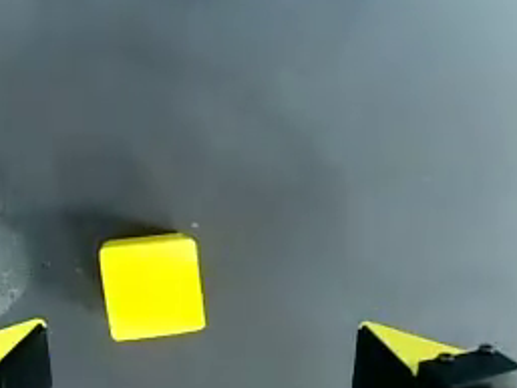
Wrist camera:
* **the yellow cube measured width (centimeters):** 2.9
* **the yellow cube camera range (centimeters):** 12.6
